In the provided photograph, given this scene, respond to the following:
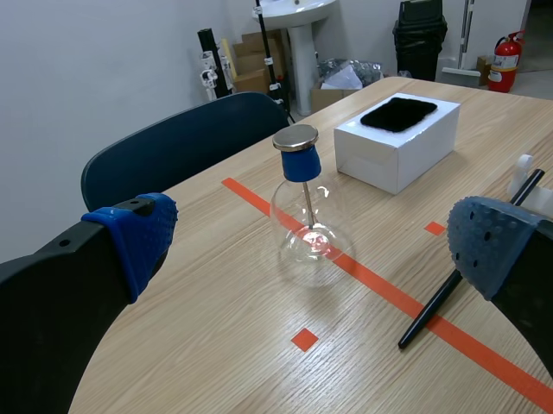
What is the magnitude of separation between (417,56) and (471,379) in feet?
7.651

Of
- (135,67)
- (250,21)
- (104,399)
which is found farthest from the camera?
(250,21)

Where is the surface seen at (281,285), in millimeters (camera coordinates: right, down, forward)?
(2, 84, 391)

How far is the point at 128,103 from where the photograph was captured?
1546mm

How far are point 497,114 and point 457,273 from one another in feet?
1.372

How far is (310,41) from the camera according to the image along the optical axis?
7.351 ft

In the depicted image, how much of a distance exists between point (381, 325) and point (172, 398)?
20.8cm

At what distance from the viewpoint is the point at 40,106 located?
49.81 inches

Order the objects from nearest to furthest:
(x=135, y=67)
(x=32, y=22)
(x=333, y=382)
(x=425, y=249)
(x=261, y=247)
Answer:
1. (x=333, y=382)
2. (x=425, y=249)
3. (x=261, y=247)
4. (x=32, y=22)
5. (x=135, y=67)

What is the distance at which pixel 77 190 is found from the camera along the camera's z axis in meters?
1.460

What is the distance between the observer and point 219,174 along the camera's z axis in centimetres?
61.1

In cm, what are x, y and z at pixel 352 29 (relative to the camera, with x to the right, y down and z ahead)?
(51.6, -129.2, 236.9)

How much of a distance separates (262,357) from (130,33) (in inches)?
64.31

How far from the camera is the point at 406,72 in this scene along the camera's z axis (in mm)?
2257

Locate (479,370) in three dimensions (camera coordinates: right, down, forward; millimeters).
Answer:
(168, 133, 284)

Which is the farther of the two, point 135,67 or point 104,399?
point 135,67

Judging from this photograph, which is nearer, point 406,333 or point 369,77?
point 406,333

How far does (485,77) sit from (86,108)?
2.364 m

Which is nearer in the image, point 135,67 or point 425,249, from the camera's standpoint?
point 425,249

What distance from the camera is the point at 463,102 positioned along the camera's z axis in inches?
26.29

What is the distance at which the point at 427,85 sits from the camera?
0.760 meters

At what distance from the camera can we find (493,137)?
55.4 centimetres

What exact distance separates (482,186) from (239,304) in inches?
14.28
